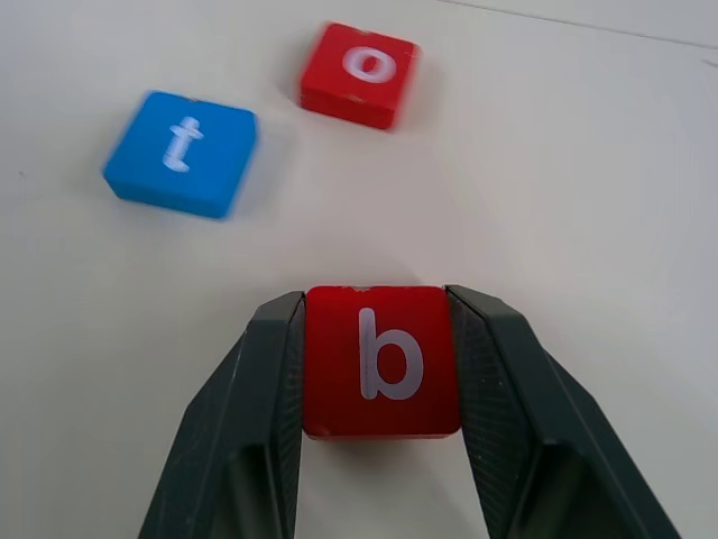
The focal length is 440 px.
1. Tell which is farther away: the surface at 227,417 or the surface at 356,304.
surface at 356,304
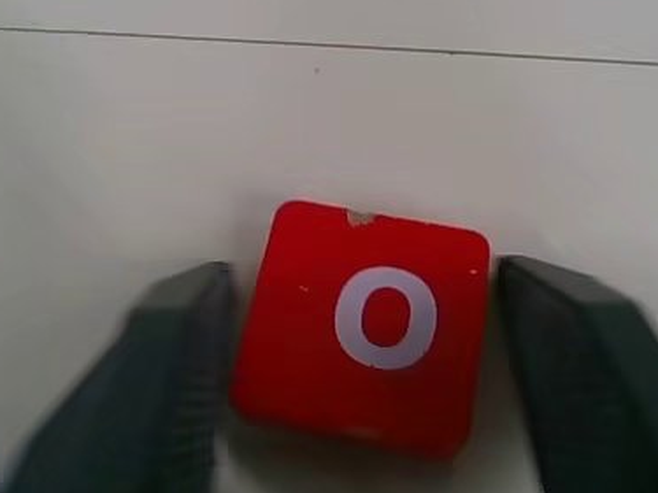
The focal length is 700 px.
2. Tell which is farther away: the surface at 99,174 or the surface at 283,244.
surface at 99,174
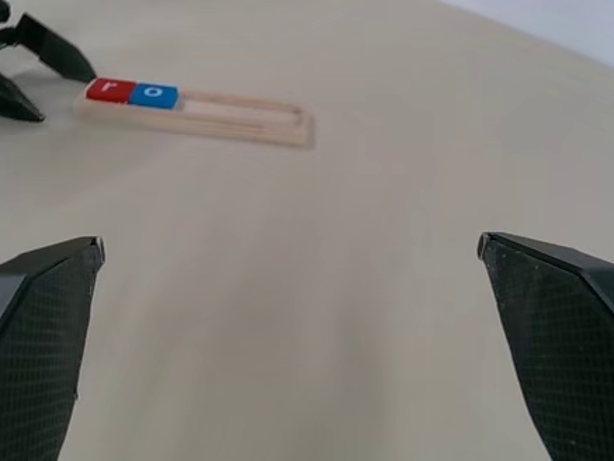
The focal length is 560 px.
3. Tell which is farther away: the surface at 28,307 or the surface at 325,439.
surface at 325,439
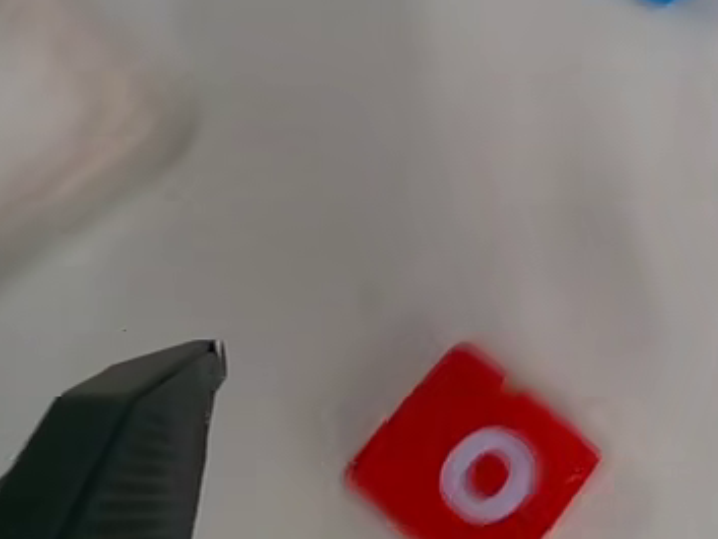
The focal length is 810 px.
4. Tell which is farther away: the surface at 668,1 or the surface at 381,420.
surface at 668,1
